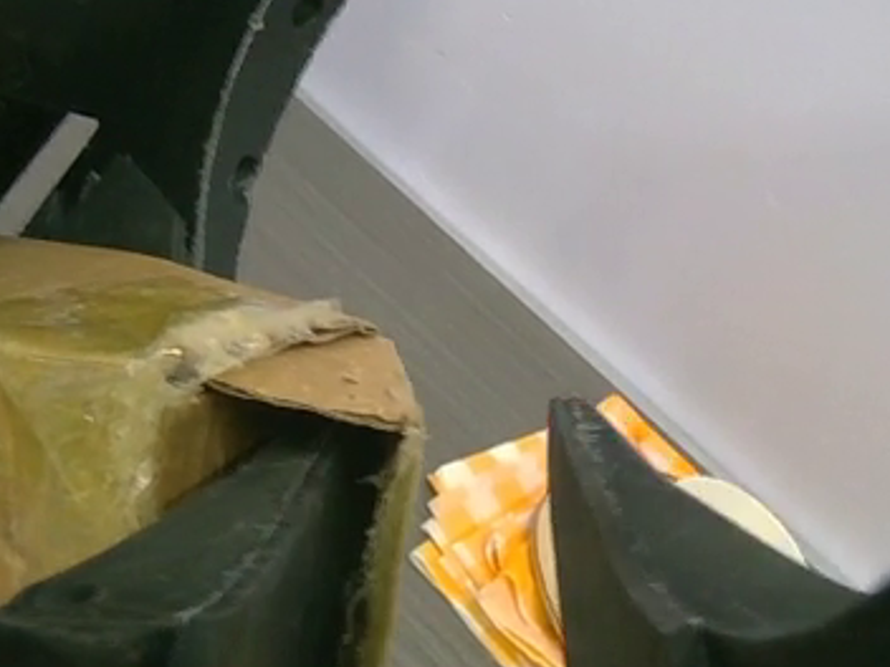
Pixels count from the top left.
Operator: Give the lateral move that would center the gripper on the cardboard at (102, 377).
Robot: 3.8 centimetres left.
